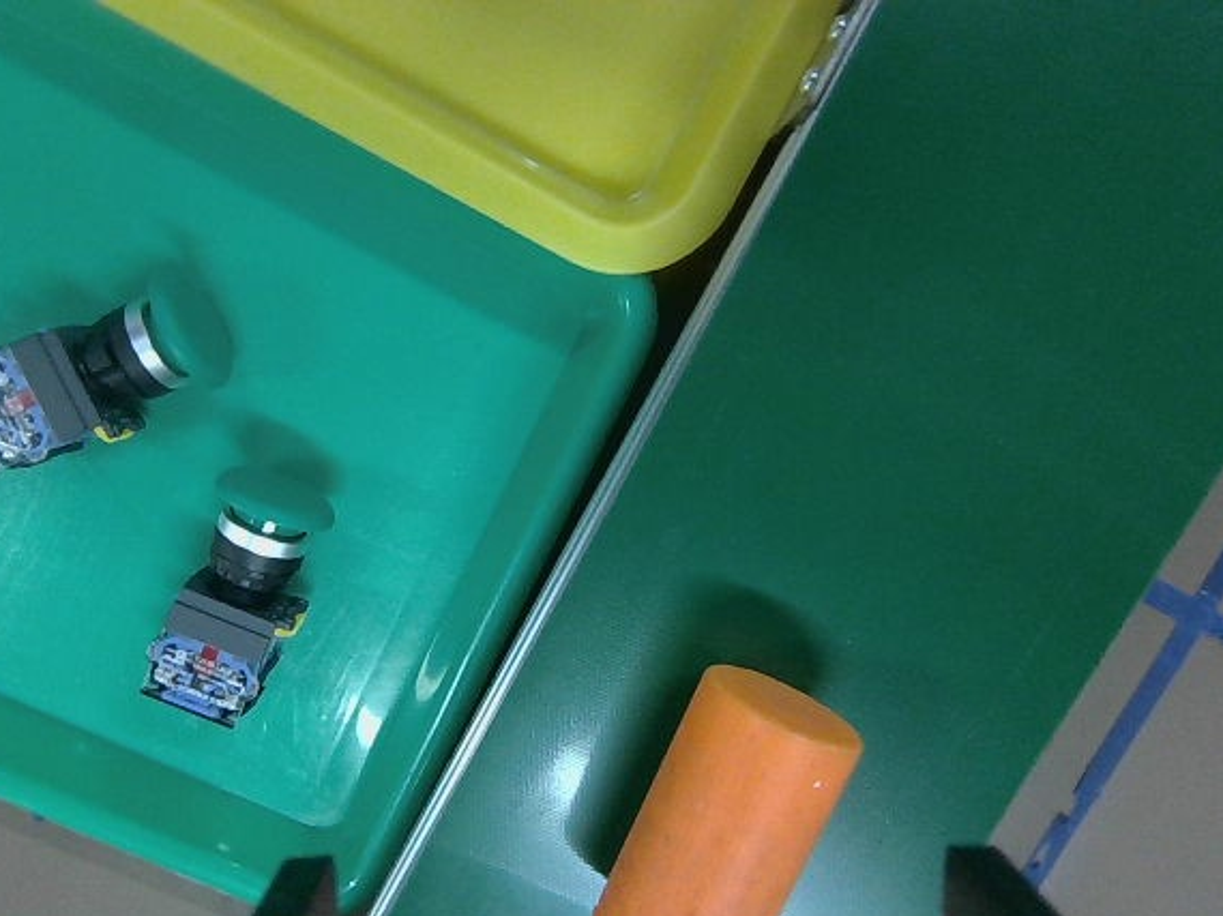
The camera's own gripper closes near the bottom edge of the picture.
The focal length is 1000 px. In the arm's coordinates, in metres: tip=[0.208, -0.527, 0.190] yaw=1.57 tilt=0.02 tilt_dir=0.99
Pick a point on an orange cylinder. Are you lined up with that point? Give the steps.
Orange cylinder: pixel (743, 794)
Going straight down, the gripper lands at: (595, 666)
Gap right in the image ≈ 0.036 m
Gap up in the image ≈ -0.028 m
Image right, in the arm's axes = (cos(yaw), sin(yaw)) = (cos(1.57), sin(1.57)) = (0.001, 1.000)
Image up, in the arm's axes = (-sin(yaw), cos(yaw)) = (-1.000, 0.001)
Move = gap right × image right + gap up × image up = 0.036 × (0.001, 1.000) + (-0.028) × (-1.000, 0.001) = (0.028, 0.036) m
Goal = tip + move = (0.208, -0.527) + (0.028, 0.036) = (0.236, -0.491) m
Length of the move = √(0.028² + 0.036²) = 0.046 m
Lined up (within 0.02 m)? 0.046 ≥ 0.02, so no
